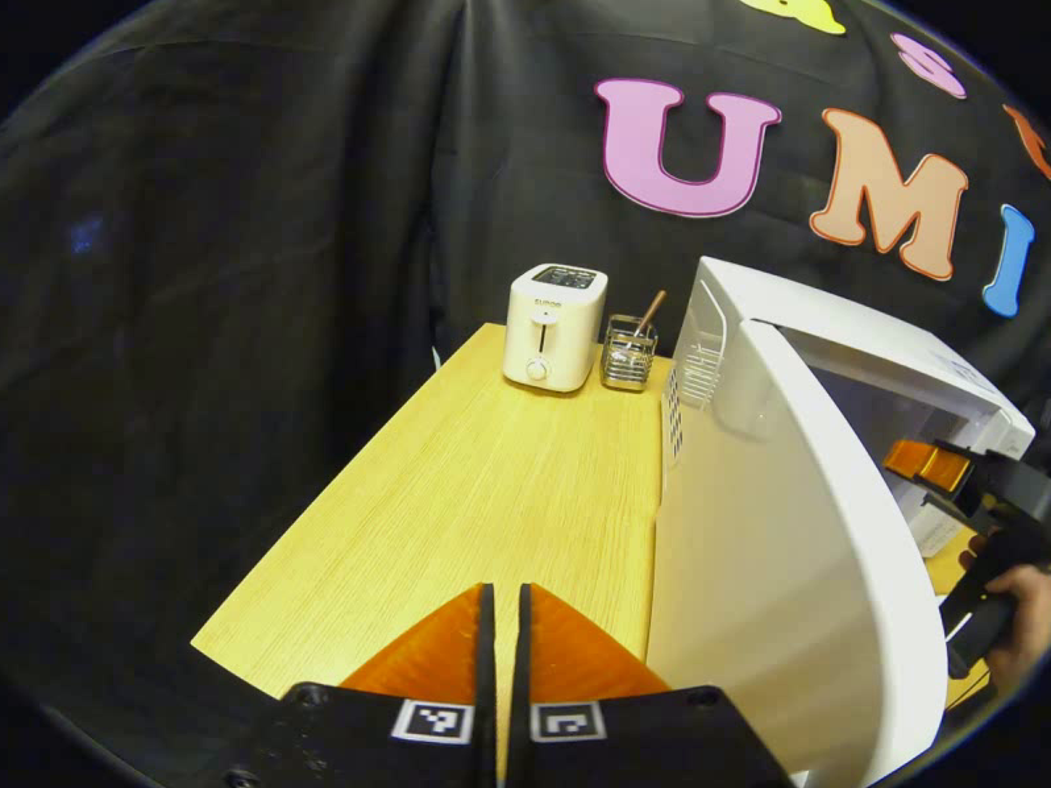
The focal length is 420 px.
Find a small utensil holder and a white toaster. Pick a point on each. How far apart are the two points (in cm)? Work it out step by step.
Small utensil holder: at (627, 349), depth ≈ 60.9 cm
White toaster: at (557, 293), depth ≈ 52.3 cm
Difference in the image plane ≈ 13.3 cm
Depth difference = 60.9 − 52.3 = 8.6 cm
Total distance = √(difference in the image plane² + depth difference²) = √(13.3² + 8.6²) = 15.8 cm
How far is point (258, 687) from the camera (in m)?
0.198
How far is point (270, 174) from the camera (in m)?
0.355
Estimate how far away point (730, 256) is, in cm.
63.1
